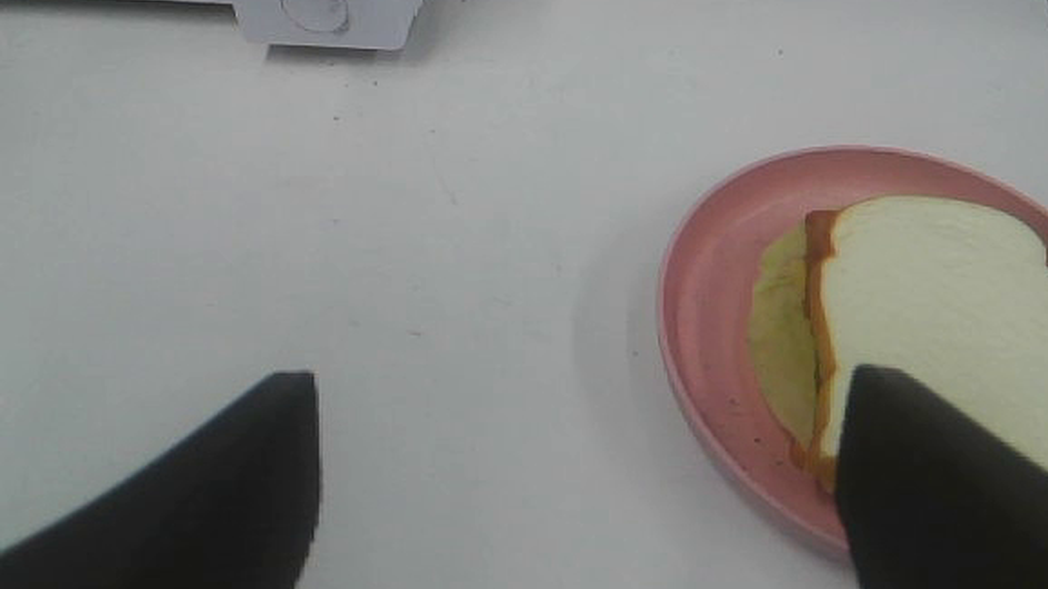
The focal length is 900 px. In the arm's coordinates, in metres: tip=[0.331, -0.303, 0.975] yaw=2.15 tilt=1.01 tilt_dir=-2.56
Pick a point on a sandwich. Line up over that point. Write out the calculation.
Sandwich: pixel (943, 307)
Going straight down, the gripper lands: below the image
Error right in the image ≈ 0.148 m
Error up in the image ≈ 0.134 m
Image right, in the arm's axes = (cos(yaw), sin(yaw)) = (cos(2.15), sin(2.15)) = (-0.547, 0.837)
Image up, in the arm's axes = (-sin(yaw), cos(yaw)) = (-0.837, -0.547)
Move = error right × image right + error up × image up = 0.148 × (-0.547, 0.837) + 0.134 × (-0.837, -0.547) = (-0.193, 0.051) m
New position = tip + move = (0.331, -0.303) + (-0.193, 0.051) = (0.138, -0.252) m
Length of the move = √((-0.193)² + 0.051²) = 0.200 m
Lined up to begin with (within 0.02 m)? 0.200 ≥ 0.02, so no
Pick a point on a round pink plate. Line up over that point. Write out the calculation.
Round pink plate: pixel (695, 283)
Going straight down, the gripper lands: below the image
Error right in the image ≈ 0.059 m
Error up in the image ≈ 0.168 m
Image right, in the arm's axes = (cos(yaw), sin(yaw)) = (cos(2.15), sin(2.15)) = (-0.547, 0.837)
Image up, in the arm's axes = (-sin(yaw), cos(yaw)) = (-0.837, -0.547)
Move = error right × image right + error up × image up = 0.059 × (-0.547, 0.837) + 0.168 × (-0.837, -0.547) = (-0.173, -0.043) m
New position = tip + move = (0.331, -0.303) + (-0.173, -0.043) = (0.158, -0.346) m
Length of the move = √((-0.173)² + (-0.043)²) = 0.178 m
Lined up to begin with (within 0.02 m)? 0.178 ≥ 0.02, so no
